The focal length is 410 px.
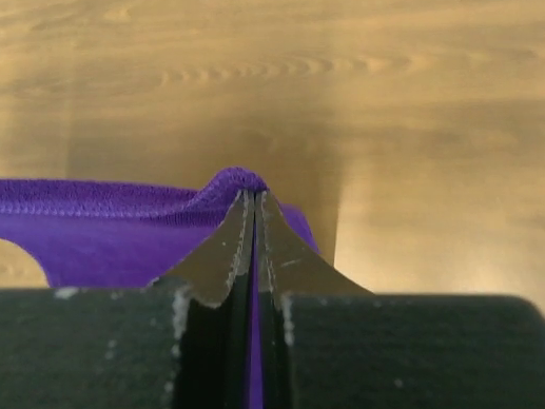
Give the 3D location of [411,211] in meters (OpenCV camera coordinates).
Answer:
(0.117, 0.006, 0.357)

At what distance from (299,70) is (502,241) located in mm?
234

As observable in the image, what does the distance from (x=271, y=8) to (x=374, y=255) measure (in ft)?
0.882

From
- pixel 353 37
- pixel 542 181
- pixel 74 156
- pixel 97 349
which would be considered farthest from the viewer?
pixel 74 156

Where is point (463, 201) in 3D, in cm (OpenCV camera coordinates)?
(15.7, -0.2, 34.8)

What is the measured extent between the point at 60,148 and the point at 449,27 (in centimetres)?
42.8

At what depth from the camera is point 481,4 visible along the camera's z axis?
1.209 feet

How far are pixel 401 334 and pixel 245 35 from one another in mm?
431

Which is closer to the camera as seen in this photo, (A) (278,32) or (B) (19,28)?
(A) (278,32)

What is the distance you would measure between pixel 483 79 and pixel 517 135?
5.6 cm

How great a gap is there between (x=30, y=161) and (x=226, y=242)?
471mm

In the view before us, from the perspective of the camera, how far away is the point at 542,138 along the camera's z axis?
341 mm

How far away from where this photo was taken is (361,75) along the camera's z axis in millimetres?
386

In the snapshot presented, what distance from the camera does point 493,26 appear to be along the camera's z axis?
1.192 feet

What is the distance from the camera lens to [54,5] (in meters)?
0.501

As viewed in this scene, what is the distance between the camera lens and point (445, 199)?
35.2 cm

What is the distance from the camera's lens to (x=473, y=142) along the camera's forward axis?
353 millimetres

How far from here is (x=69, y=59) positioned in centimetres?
48.2

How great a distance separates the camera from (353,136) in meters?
0.379

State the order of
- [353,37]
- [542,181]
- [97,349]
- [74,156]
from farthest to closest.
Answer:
[74,156] → [353,37] → [542,181] → [97,349]

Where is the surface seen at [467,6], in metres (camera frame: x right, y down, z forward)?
(0.175, -0.178, 0.371)

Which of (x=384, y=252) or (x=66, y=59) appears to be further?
(x=66, y=59)

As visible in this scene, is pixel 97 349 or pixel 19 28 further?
pixel 19 28
